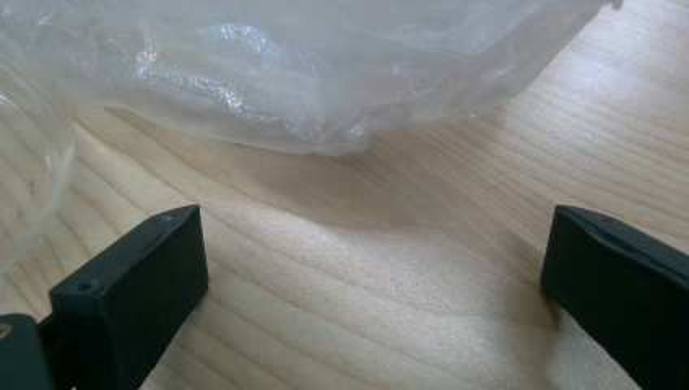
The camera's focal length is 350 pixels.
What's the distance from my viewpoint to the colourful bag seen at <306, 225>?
Not in view.
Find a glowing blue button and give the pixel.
Not in frame.
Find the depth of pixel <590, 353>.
88mm.
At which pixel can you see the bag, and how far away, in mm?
<285, 73>, 93mm
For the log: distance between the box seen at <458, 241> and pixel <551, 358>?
No box in view.
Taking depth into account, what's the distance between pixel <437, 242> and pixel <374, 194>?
24mm.
